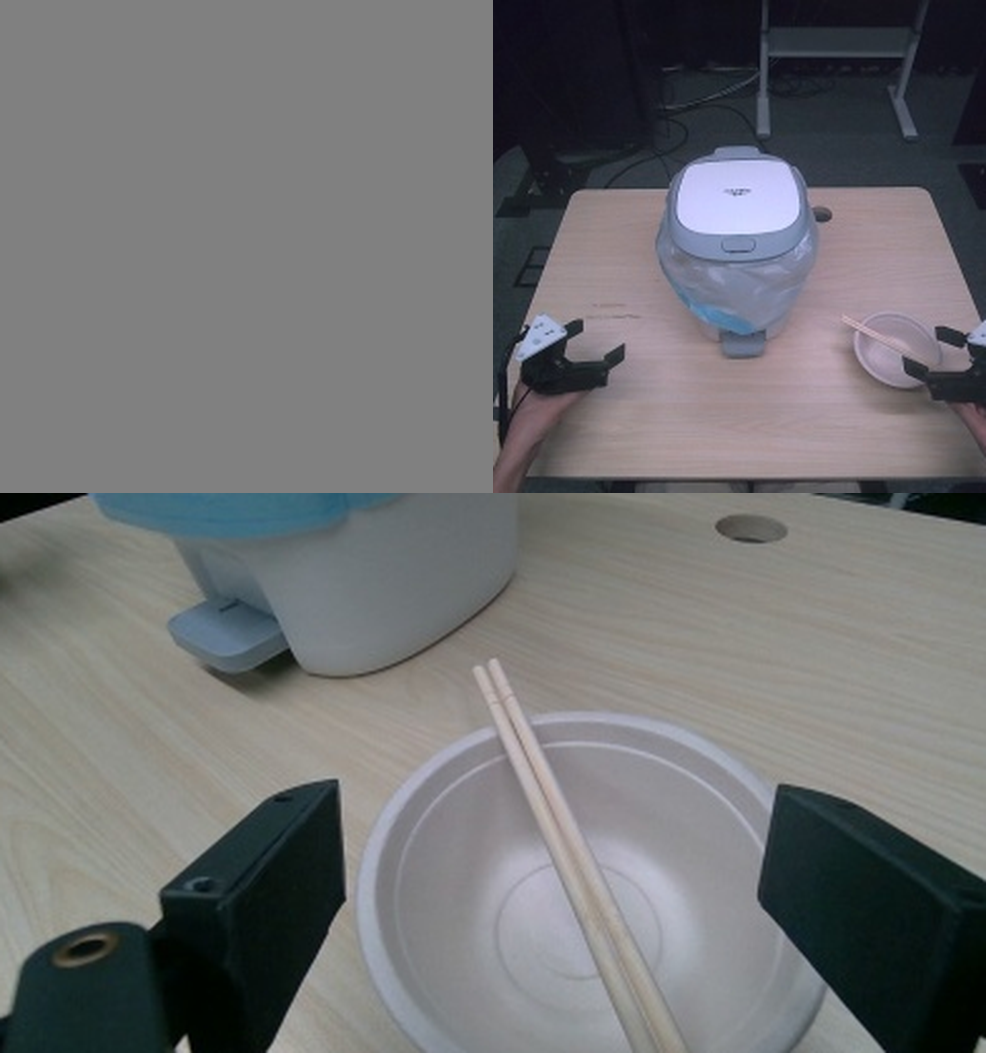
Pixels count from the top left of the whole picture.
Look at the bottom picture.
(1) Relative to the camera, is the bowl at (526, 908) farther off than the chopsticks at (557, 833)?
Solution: yes
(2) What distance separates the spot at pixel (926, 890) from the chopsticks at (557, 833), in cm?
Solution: about 10.4 cm
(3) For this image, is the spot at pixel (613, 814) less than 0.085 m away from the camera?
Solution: no
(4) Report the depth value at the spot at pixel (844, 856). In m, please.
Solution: about 0.081 m
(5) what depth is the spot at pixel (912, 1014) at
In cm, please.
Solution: about 6.9 cm
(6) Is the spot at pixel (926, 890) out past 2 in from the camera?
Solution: yes
